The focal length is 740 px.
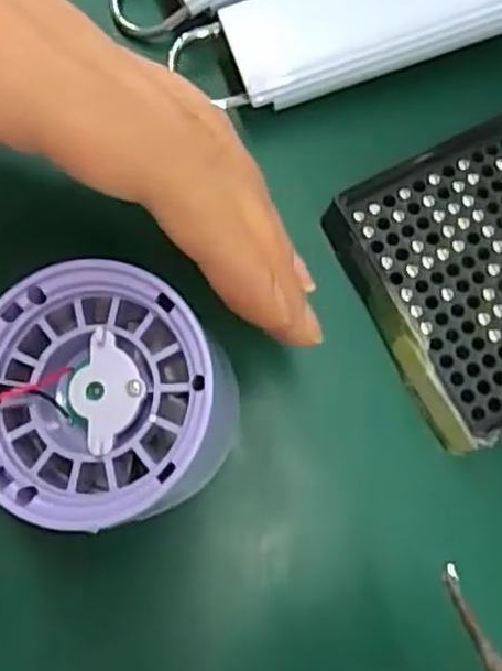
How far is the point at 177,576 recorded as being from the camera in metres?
0.270

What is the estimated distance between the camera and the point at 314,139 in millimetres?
262

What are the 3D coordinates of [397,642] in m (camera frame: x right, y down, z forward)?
(0.047, 0.097, 0.261)

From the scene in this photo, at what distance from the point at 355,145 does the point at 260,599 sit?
16.0 centimetres

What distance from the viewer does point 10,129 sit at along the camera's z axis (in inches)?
5.71

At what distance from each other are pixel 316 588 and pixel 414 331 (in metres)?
0.098

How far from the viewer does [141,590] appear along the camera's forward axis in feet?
0.880

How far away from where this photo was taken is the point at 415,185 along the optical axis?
24.9cm

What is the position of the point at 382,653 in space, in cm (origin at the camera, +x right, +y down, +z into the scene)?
(4.2, 10.0, 26.1)

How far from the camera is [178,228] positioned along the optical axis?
0.161 m

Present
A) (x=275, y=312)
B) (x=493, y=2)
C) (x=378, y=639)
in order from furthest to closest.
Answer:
(x=378, y=639), (x=493, y=2), (x=275, y=312)

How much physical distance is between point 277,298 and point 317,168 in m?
0.105

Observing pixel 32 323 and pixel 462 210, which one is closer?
pixel 32 323

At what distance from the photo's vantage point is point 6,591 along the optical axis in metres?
0.261

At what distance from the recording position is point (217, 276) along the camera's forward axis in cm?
16.8

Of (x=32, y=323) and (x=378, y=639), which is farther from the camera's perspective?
(x=378, y=639)

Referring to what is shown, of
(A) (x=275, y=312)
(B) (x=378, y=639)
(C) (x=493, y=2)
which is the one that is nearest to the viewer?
(A) (x=275, y=312)

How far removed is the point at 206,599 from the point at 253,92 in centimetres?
17.4

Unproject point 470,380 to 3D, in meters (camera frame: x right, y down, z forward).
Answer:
(0.068, 0.013, 0.237)

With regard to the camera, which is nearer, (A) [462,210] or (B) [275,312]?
(B) [275,312]

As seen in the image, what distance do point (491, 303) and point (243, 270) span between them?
0.109m

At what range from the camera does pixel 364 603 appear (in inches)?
10.44

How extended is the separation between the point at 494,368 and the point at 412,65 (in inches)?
4.27
